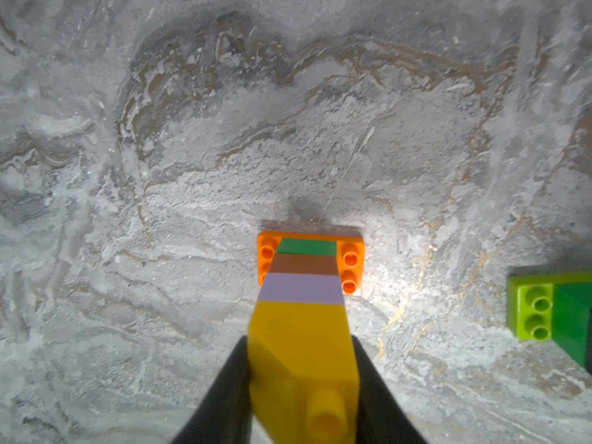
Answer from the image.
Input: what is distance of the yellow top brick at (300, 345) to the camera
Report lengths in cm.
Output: 7.6 cm
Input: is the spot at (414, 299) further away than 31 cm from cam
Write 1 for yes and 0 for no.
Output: 0
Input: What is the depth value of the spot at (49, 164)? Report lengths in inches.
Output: 6.8 in
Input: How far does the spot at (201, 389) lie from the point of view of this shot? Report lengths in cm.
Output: 20.8 cm
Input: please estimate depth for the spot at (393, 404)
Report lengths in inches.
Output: 2.5 in
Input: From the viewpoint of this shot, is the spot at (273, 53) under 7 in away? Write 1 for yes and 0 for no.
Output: 1
